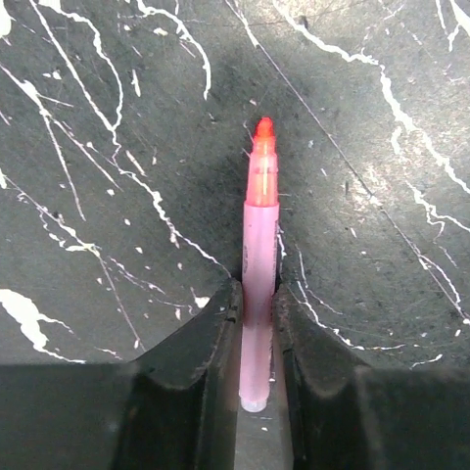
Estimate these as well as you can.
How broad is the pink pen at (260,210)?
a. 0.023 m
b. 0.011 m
b

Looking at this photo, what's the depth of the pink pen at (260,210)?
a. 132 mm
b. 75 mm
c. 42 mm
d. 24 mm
a

